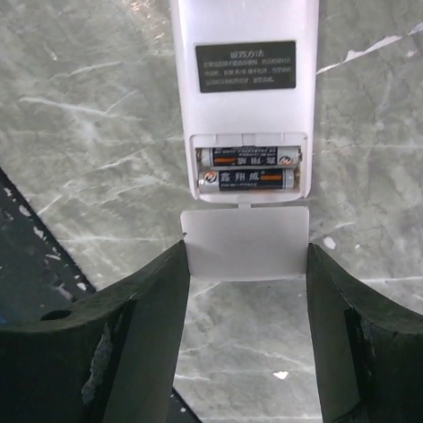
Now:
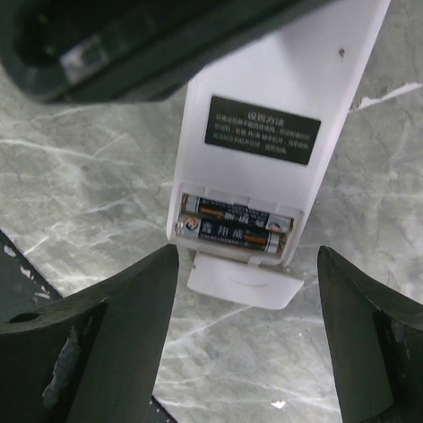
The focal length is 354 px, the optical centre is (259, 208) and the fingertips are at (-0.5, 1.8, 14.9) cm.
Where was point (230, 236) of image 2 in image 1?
[248, 179]
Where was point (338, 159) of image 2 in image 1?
[328, 110]
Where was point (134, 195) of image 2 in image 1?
[142, 151]
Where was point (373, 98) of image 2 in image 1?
[357, 51]
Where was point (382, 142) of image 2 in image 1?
[368, 94]
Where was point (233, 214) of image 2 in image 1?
[245, 157]
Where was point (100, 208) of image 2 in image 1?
[111, 164]
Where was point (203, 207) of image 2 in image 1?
[217, 158]
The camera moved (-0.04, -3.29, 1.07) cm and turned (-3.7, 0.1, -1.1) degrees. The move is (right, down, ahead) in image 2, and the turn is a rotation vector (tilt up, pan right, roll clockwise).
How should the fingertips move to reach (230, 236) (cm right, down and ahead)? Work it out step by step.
Match in image 1: (248, 179)
Lens distortion: small
With the camera's turn undone = (248, 179) rotated by (3.7, -0.1, 1.1) degrees = (248, 156)
Shift in y = 156 - 236 = -80 px
Pixels from centre = 156 - 208 = -52 px
Depth = (focal length * move down - pixels from centre * move ahead) / shift = (354 * (-3.29) - (-52) * 1.07) / (-80) = (-1164.66 - (-55.64)) / (-80) = -1109.02 / (-80) = 13.9 cm
Right of the camera = (x - centre x) * depth / focal length = (230 - 259) * 13.9 / 354 = -1.1 cm
Down from the camera = (y - centre y) * depth / focal length = (236 - 208) * 13.9 / 354 = 1.1 cm
Offset = (right, down, depth) - fingertips = (-1.1, 1.1, 13.9) - (-0.5, 1.8, 14.9) = (-0.6, -0.7, -1.0) cm
Is that point where the fingertips would close? maybe
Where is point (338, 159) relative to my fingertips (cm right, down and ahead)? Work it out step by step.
Match in image 1: (328, 110)
Lens distortion: small
With the camera's turn undone = (328, 110) rotated by (3.7, -0.1, 1.1) degrees = (331, 86)
Shift in y = 86 - 159 = -73 px
Pixels from centre = 86 - 208 = -122 px
Depth = (focal length * move down - pixels from centre * move ahead) / shift = (354 * (-3.29) - (-122) * 1.07) / (-73) = (-1164.66 - (-130.54)) / (-73) = -1034.12 / (-73) = 14.2 cm
Right of the camera = (x - centre x) * depth / focal length = (338 - 259) * 14.2 / 354 = 3.2 cm
Down from the camera = (y - centre y) * depth / focal length = (159 - 208) * 14.2 / 354 = -2.0 cm
Offset = (right, down, depth) - fingertips = (3.2, -2.0, 14.2) - (-0.5, 1.8, 14.9) = (3.7, -3.8, -0.7) cm
Is that point where the fingertips would close? no
